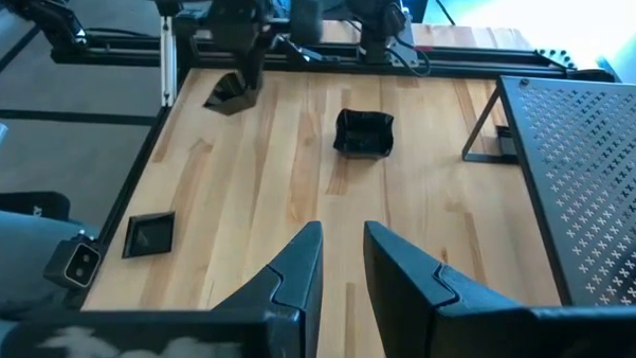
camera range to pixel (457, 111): 605 mm
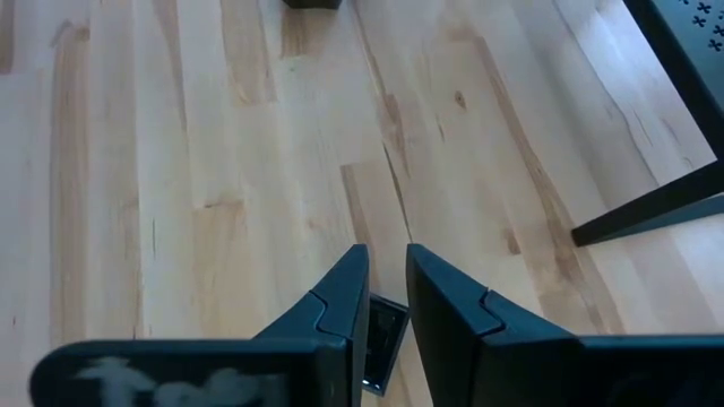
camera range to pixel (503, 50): 374 mm
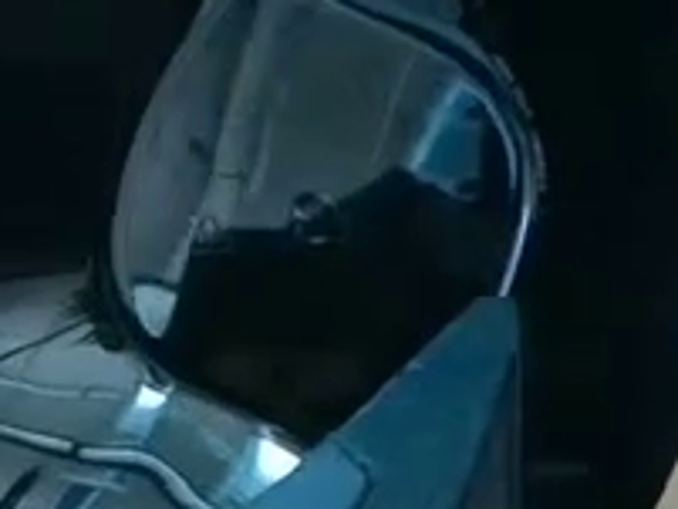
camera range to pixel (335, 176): 117 mm
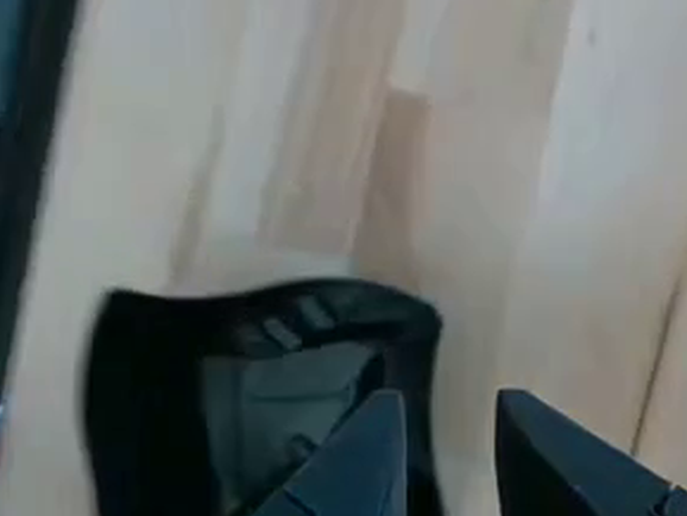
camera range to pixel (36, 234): 236 mm
